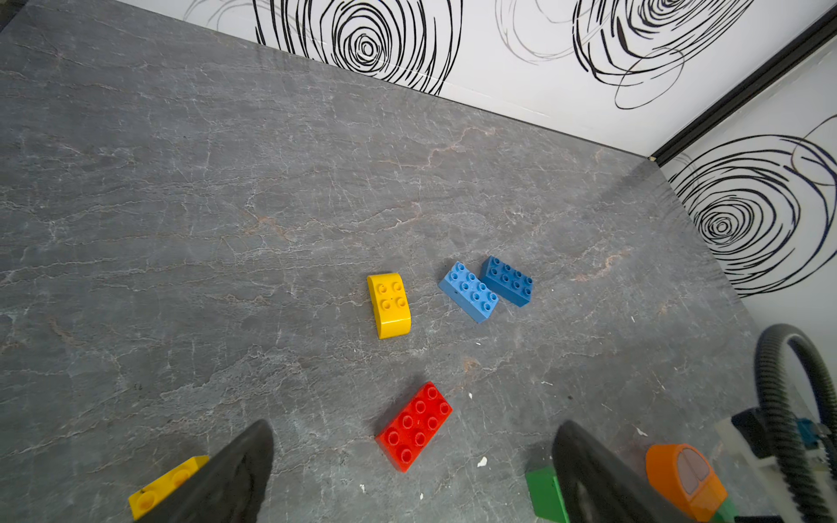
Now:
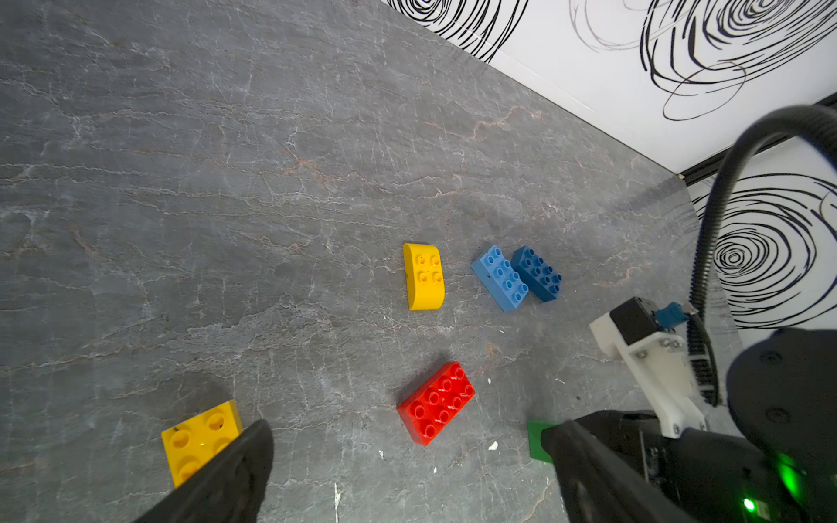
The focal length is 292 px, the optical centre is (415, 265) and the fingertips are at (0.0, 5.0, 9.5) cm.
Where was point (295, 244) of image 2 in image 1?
[260, 296]
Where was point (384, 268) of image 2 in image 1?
[350, 303]
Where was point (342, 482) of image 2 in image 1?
[324, 522]
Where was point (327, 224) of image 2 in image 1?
[289, 272]
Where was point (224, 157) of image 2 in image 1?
[187, 230]
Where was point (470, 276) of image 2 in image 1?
[439, 295]
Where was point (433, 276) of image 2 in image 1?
[396, 302]
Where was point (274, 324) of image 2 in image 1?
[244, 376]
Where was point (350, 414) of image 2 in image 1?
[326, 452]
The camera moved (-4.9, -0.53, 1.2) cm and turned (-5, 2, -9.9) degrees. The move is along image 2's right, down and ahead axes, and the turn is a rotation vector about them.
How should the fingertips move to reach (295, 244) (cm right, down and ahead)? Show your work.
Match in image 1: (260, 296)
Lens distortion: small
Without the rotation = (260, 296) rotated by (5, -2, 9.9) degrees = (246, 242)
Shift in x = 246 − 295 = -49 px
Pixels from centre = 246 − 415 = -169 px
Depth = (focal length × move right − pixels from centre × move ahead) / shift = (292 × (-4.9) − (-169) × 1.2) / (-49) = (-1430.8 − (-202.8)) / (-49) = -1228 / (-49) = 25.1 cm
Right of the camera ≈ -10.3 cm
Down from the camera ≈ -1.6 cm
Offset = (right, down, depth) − fingertips = (-10.3, -1.6, 25.1) − (0.0, 5.0, 9.5) = (-10.3, -6.6, 15.6) cm
Between the fingers? no
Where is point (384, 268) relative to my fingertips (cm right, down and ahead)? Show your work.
Match in image 1: (350, 303)
Lens distortion: small
Without the rotation = (350, 303) rotated by (5, -2, 9.9) degrees = (336, 265)
Shift in x = 336 − 384 = -48 px
Pixels from centre = 336 − 415 = -79 px
Depth = (focal length × move right − pixels from centre × move ahead) / shift = (292 × (-4.9) − (-79) × 1.2) / (-48) = (-1430.8 − (-94.8)) / (-48) = -1336 / (-48) = 27.8 cm
Right of the camera = (x − centre x) × depth / focal length = (384 − 415) × 27.8 / 292 = -3.0 cm
Down from the camera = (y − centre y) × depth / focal length = (268 − 265) × 27.8 / 292 = 0.3 cm
Offset = (right, down, depth) − fingertips = (-3.0, 0.3, 27.8) − (0.0, 5.0, 9.5) = (-3.0, -4.7, 18.3) cm
Between the fingers? no
